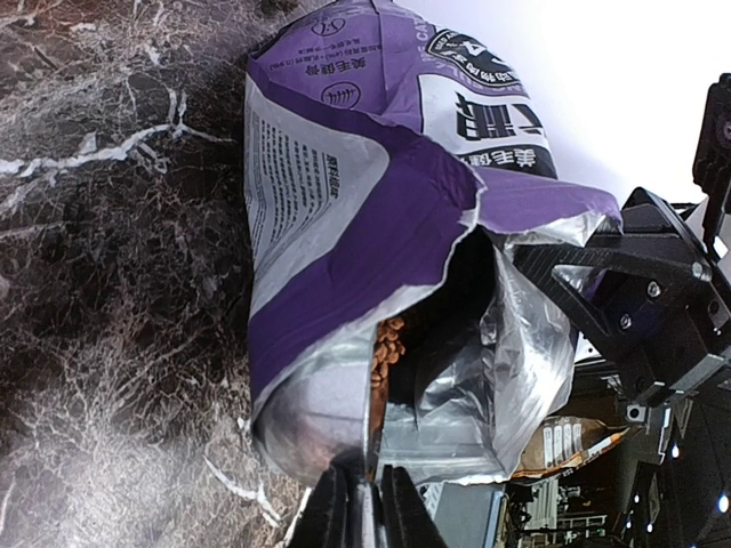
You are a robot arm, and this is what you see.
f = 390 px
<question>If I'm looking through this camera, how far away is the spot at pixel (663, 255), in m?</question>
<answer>0.126 meters.</answer>
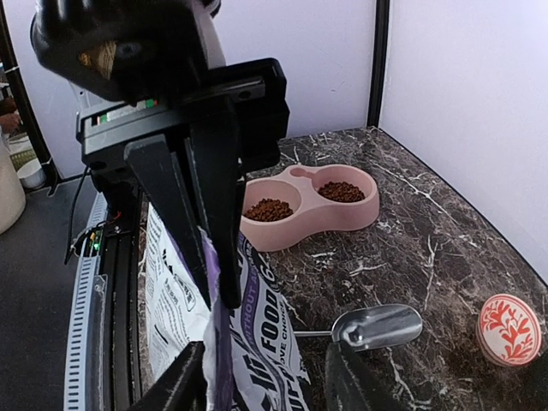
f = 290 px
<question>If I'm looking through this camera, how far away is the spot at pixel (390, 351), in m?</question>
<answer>0.344 meters.</answer>
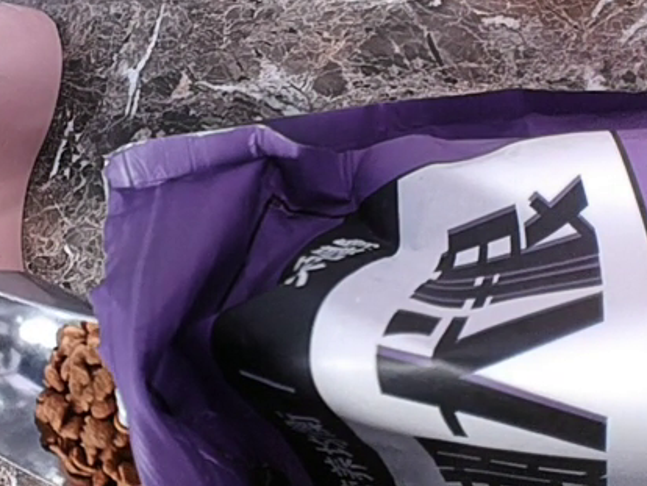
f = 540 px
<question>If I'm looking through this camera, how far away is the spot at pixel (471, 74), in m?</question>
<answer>0.208 meters.</answer>
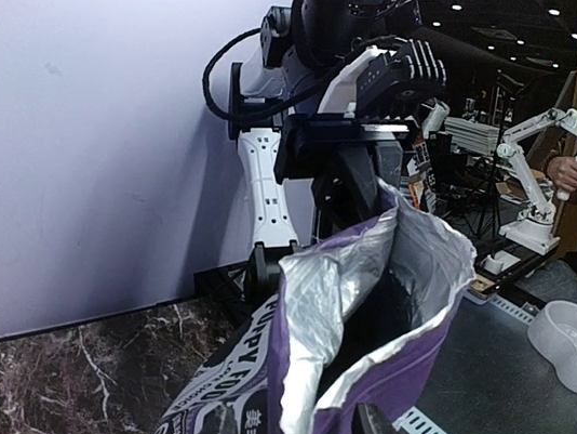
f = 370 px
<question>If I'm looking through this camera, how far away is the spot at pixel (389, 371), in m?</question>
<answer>0.104 meters.</answer>
